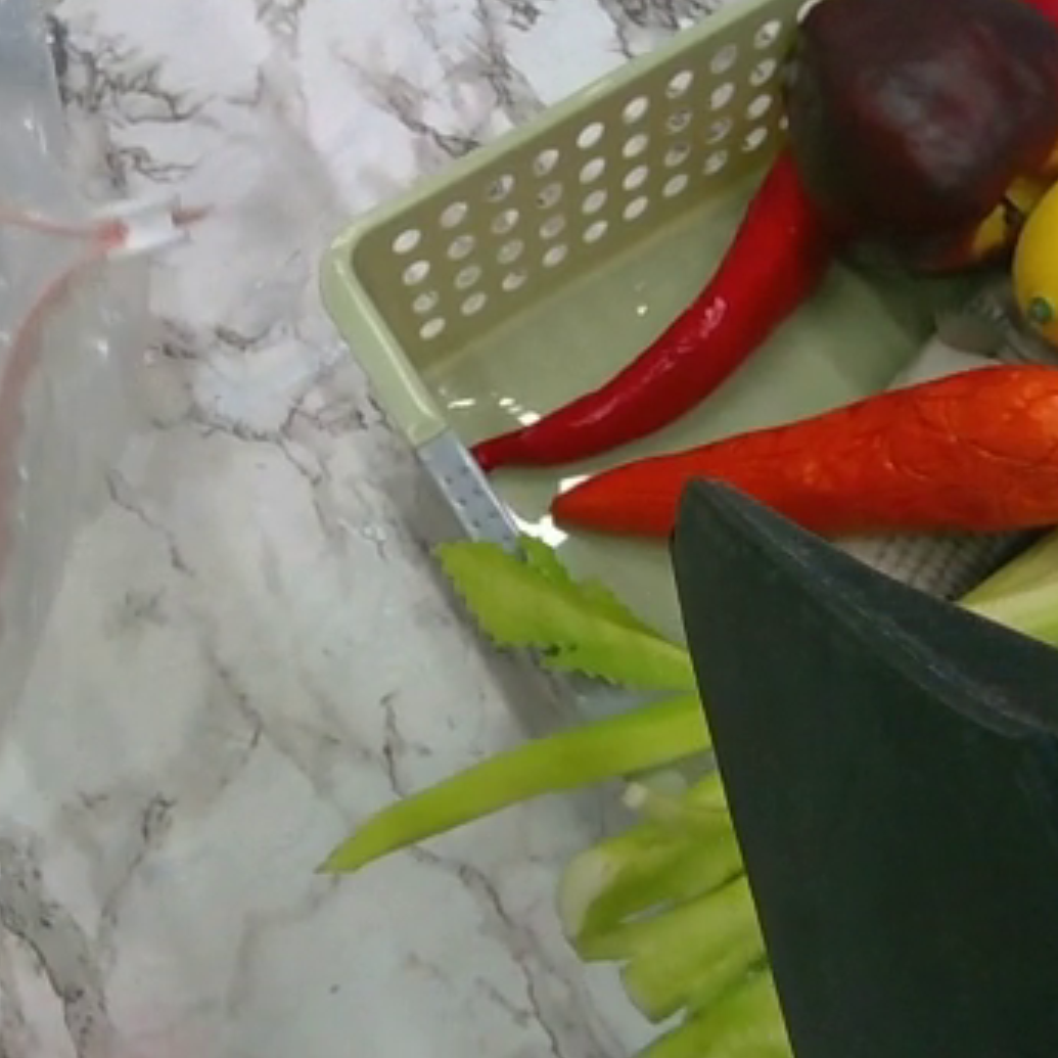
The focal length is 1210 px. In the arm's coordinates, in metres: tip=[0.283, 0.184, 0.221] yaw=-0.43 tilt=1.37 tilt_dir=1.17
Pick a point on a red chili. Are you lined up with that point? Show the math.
Red chili: pixel (774, 262)
Going straight down, the gripper lands at: (460, 783)
Error right in the picture: about 0.101 m
Error up in the picture: about 0.134 m
Picture right, in the arm's axes = (cos(yaw), sin(yaw)) = (cos(-0.43), sin(-0.43)) = (0.909, -0.417)
Picture up, in the arm's axes = (-sin(yaw), cos(yaw)) = (0.417, 0.909)
Move = error right * picture right + error up * picture up = 0.101 * (0.909, -0.417) + 0.134 * (0.417, 0.909) = (0.148, 0.080) m
Goal = tip + move = (0.283, 0.184) + (0.148, 0.080) = (0.431, 0.264) m
Length of the move = sqrt(0.148^2 + 0.080^2) = 0.168 m
Lined up (within 0.02 m)? 0.168 >= 0.02, so no
